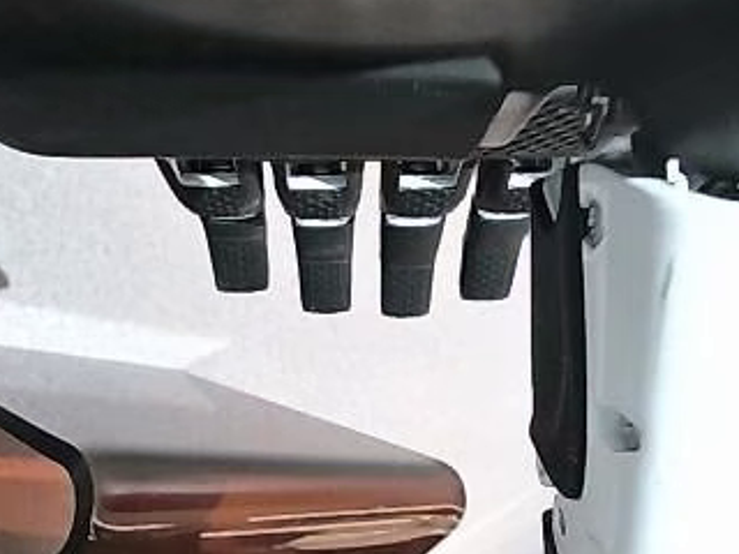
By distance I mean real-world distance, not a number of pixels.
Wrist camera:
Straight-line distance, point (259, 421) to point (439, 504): 13 centimetres.
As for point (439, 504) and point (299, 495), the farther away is point (439, 504).
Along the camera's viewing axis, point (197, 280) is 75 centimetres out.
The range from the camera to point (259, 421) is 50 centimetres.
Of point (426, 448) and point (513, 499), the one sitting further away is point (513, 499).
